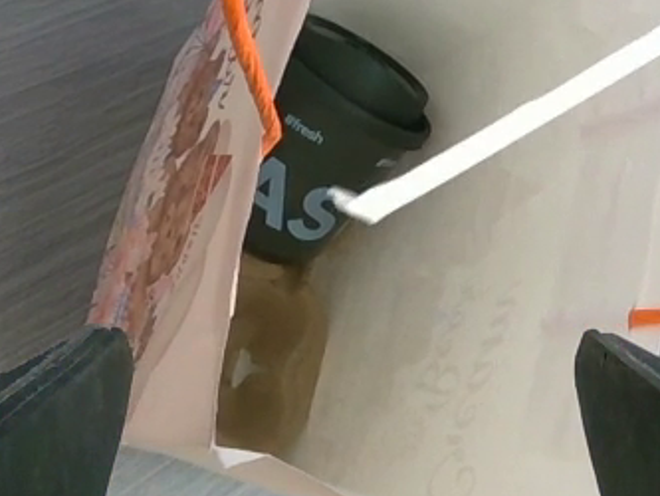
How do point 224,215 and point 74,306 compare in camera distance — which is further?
point 74,306

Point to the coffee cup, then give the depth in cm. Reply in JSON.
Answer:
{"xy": [330, 135], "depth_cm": 33.5}

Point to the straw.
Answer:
(625,50)

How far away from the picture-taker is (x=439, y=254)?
33.1 cm

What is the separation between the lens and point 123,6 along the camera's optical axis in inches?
17.32

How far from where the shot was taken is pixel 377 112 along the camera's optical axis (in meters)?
0.336

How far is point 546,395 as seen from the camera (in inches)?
9.23

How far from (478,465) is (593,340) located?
0.119 metres

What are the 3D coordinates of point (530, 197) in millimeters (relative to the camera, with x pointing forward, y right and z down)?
(284, 74, -19)

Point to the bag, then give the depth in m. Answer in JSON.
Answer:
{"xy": [526, 26], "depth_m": 0.311}

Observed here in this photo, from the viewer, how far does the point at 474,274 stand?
29.9 cm

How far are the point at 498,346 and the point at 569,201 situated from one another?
56mm

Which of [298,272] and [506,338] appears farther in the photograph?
[298,272]

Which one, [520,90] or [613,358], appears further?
[520,90]

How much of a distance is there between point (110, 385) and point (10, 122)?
303 mm

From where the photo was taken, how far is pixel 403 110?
13.56 inches

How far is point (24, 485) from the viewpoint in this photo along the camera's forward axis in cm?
10.5

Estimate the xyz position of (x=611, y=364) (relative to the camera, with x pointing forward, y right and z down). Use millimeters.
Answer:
(129, 47, 20)

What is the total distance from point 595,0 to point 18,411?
0.246 meters

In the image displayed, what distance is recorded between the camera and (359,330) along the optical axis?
0.377 m
